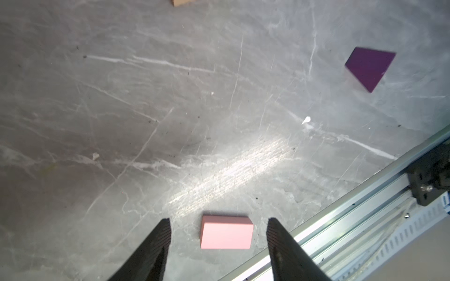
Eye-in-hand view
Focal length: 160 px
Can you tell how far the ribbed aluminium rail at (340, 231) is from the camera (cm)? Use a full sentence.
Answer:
From the lens, the ribbed aluminium rail at (340, 231) is about 23.6 cm away.
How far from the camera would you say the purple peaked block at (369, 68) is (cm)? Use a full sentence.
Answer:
In this image, the depth of the purple peaked block at (369, 68) is roughly 19.6 cm.
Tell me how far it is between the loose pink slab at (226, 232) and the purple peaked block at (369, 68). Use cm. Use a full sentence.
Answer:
The 3D distance between the loose pink slab at (226, 232) and the purple peaked block at (369, 68) comes to 25.6 cm.
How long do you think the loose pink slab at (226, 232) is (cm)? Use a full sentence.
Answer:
The maximum extent of the loose pink slab at (226, 232) is roughly 6.3 cm.
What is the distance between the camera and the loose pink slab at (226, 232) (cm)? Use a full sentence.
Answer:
Seen from the camera, the loose pink slab at (226, 232) lies at a depth of 18.3 cm.
